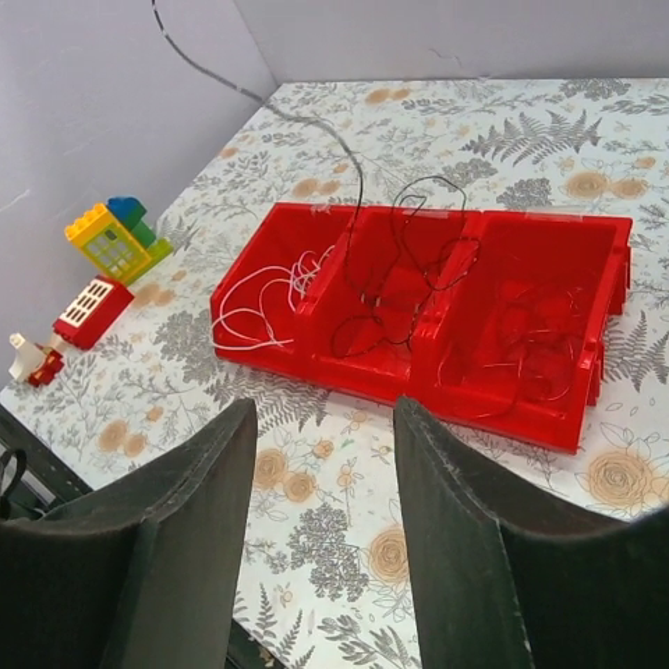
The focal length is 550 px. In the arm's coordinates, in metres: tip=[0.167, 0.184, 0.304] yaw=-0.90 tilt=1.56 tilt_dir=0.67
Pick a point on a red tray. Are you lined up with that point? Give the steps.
Red tray: at (473, 314)
Where the gripper would land if lowered straight down: (502, 628)
Error right in the image ~ 0.027 m (measured in the arm's xy plane; from this camera angle, the point appears left of the landing spot)
Error up in the image ~ 0.237 m
Image right, in the arm's axes = (cos(yaw), sin(yaw)) = (cos(-0.90), sin(-0.90)) = (0.622, -0.783)
Image up, in the arm's axes = (-sin(yaw), cos(yaw)) = (0.783, 0.622)
Move = error right * image right + error up * image up = 0.027 * (0.622, -0.783) + 0.237 * (0.783, 0.622) = (0.202, 0.126) m
New position = tip + move = (0.167, 0.184) + (0.202, 0.126) = (0.369, 0.310) m
Length of the move = sqrt(0.202**2 + 0.126**2) = 0.238 m
Lined up (within 0.02 m)? 0.238 >= 0.02, so no
